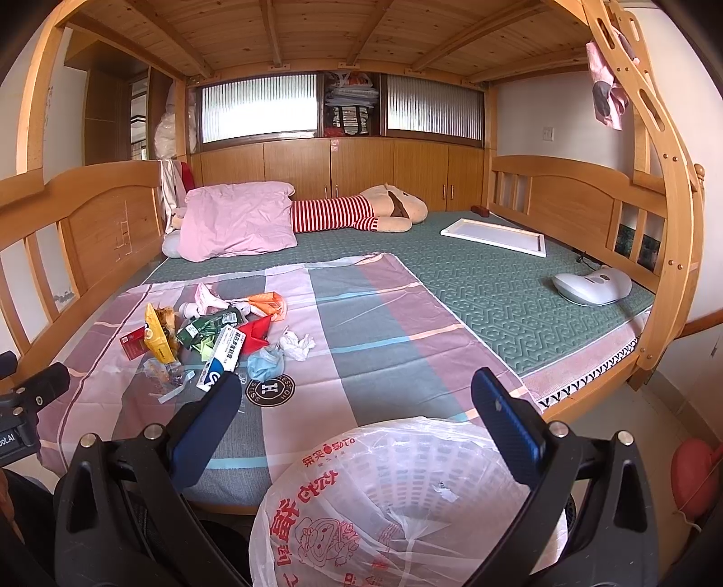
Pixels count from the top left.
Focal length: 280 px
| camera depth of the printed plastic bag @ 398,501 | 285 millimeters |
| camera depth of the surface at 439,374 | 437 millimeters |
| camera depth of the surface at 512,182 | 1443 millimeters |
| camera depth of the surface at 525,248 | 1048 millimeters |
